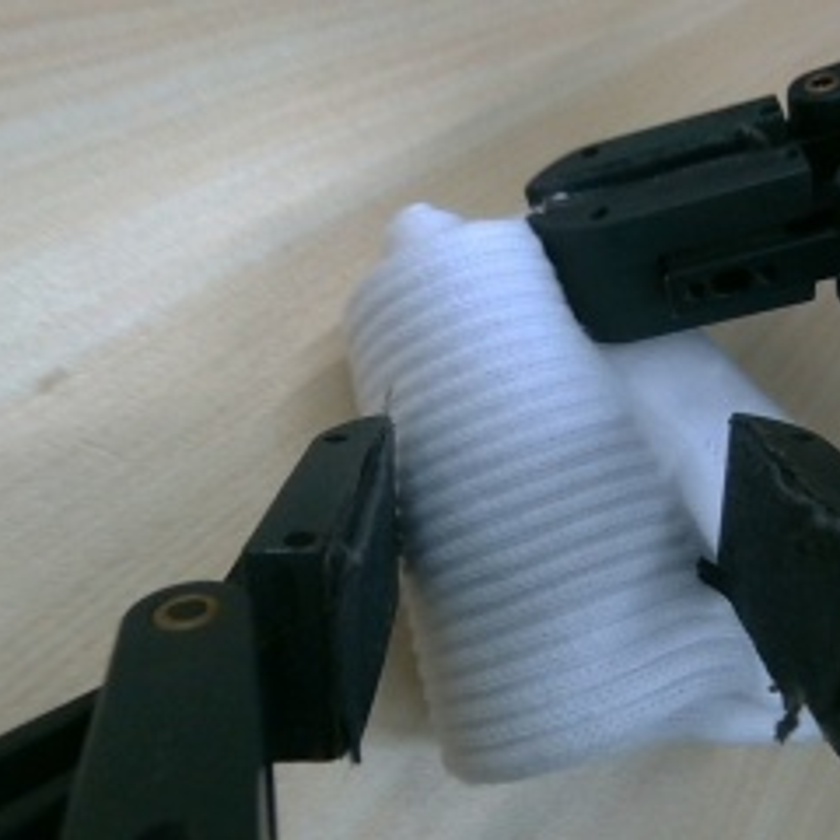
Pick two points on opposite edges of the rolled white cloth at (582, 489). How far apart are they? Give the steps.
Actual size: about 6.8 cm
Edge pixels: (549, 262), (620, 751)
Apparent size = sqrt((620 - 549)^2 + (751 - 262)^2) = 494 px
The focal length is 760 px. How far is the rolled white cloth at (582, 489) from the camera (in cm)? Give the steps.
Depth = focal length * actual size / apparent size = 760 * 6.8 / 494 = 10.5 cm
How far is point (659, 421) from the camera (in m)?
0.103
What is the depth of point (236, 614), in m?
0.064
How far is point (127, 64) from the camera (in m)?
0.124
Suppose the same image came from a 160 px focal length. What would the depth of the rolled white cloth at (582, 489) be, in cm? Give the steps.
Depth = focal length * actual size / apparent size = 160 * 6.8 / 494 = 2.2 cm
